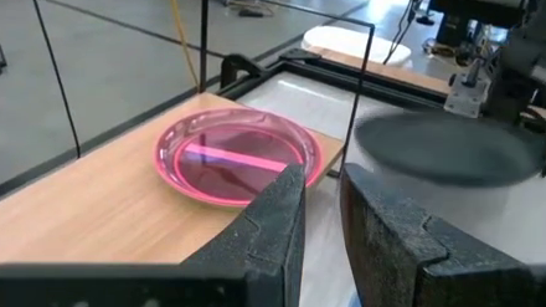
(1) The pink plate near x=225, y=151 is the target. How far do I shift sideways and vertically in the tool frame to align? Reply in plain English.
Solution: To line the gripper up with the pink plate near x=225, y=151 in its own frame, it should move 2.9 inches to the left and 4.5 inches down.
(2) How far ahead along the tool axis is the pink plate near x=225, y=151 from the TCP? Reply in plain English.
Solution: The pink plate near x=225, y=151 lies ahead of the gripper tips, along the gripper axis, by 10.6 inches.
